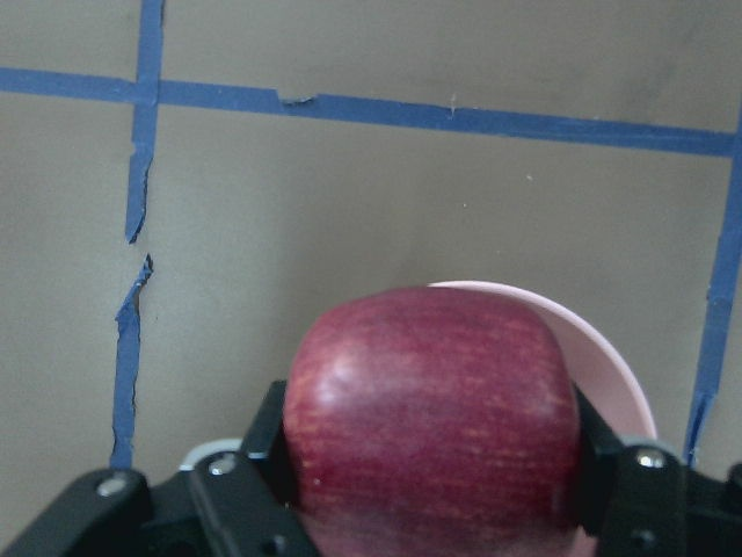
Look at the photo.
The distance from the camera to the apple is 4.5 inches.
